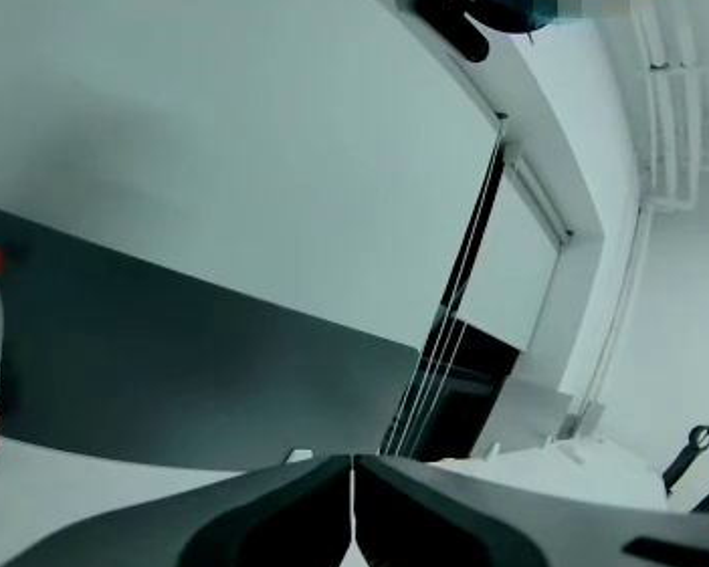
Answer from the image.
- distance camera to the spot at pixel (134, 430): 28.3 centimeters
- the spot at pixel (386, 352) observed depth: 47.1 centimeters
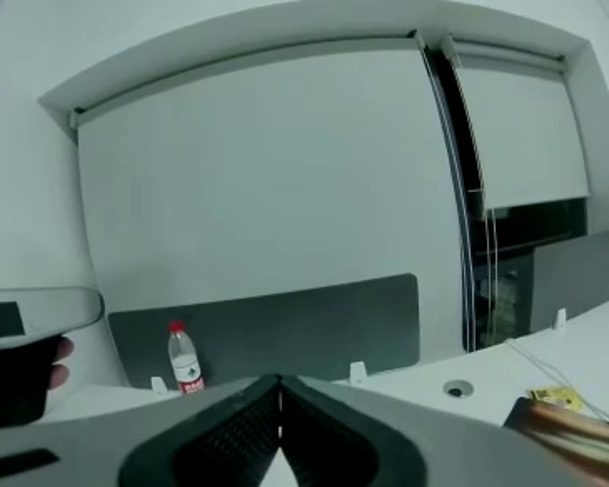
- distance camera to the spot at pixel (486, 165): 75.3 centimeters
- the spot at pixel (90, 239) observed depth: 70.0 centimeters
